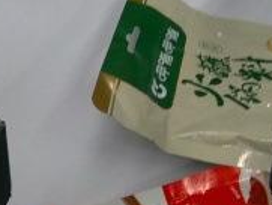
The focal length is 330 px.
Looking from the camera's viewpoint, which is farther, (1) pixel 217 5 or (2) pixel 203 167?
(1) pixel 217 5

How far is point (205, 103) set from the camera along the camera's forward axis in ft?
0.674

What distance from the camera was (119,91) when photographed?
0.181 meters

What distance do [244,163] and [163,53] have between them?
0.282ft

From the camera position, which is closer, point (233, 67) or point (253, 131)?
point (253, 131)

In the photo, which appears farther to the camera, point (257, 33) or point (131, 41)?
point (257, 33)

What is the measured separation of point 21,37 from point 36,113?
0.228 ft

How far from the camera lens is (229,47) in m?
0.239

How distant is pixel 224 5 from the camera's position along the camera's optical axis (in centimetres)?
26.6

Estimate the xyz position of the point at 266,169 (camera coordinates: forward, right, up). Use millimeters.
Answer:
(187, 72, -37)

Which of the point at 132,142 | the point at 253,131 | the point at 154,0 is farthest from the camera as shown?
the point at 154,0

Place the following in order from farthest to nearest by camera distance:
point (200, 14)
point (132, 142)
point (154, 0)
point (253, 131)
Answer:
point (200, 14), point (154, 0), point (132, 142), point (253, 131)

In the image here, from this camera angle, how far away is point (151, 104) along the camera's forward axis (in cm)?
19.0

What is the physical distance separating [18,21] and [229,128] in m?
0.179

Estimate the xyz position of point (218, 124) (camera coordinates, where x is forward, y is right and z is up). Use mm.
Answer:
(193, 47, -13)

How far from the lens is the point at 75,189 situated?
7.63 inches

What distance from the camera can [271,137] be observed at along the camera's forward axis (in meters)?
0.187

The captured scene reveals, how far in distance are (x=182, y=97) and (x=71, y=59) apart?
0.088 metres

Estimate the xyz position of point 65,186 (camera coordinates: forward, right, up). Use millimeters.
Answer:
(194, -43, -51)

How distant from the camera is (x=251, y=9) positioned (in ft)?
0.869

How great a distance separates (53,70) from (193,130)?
11.0 centimetres

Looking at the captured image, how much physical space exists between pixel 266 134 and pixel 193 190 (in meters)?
0.051

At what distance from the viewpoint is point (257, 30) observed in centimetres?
25.1
